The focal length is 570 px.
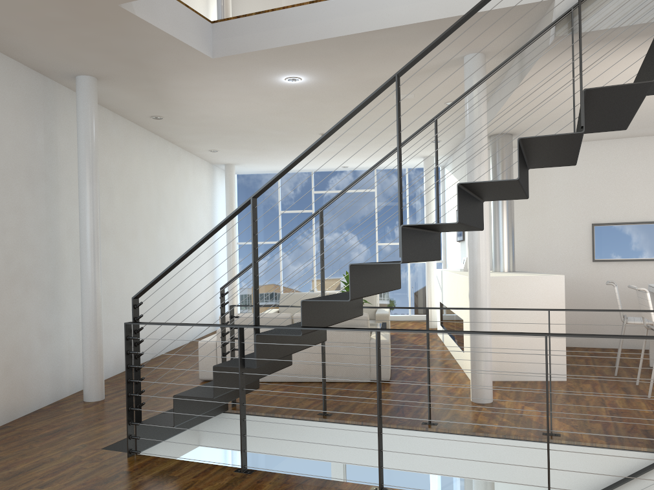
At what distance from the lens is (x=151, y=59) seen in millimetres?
3949

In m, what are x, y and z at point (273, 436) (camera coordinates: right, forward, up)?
(-0.35, 3.75, -1.26)

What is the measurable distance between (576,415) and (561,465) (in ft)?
1.87

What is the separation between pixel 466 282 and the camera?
4781 millimetres

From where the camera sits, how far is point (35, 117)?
4108mm

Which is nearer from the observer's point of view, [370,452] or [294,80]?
[370,452]

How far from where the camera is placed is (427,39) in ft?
12.1

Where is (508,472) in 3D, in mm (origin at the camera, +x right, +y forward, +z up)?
(1026, 3204, -1287)

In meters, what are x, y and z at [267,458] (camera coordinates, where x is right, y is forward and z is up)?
(-0.95, 9.10, -3.42)

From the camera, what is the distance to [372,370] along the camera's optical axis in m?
4.63

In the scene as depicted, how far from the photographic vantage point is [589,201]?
6.12 meters

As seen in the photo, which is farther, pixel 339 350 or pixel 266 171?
pixel 266 171

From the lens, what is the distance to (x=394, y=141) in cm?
693

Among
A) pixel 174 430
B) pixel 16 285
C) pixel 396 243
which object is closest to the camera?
pixel 174 430

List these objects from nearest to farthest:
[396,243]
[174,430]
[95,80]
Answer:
[174,430], [95,80], [396,243]

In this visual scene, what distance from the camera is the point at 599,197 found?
6.09m

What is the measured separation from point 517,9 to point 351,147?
13.4 ft

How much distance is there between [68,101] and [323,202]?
5.12 m

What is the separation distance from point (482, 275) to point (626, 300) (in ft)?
9.60

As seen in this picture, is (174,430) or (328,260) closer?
(174,430)

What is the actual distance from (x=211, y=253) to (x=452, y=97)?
4.36 metres

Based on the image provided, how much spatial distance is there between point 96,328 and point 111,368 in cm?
102

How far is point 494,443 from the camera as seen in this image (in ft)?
10.6
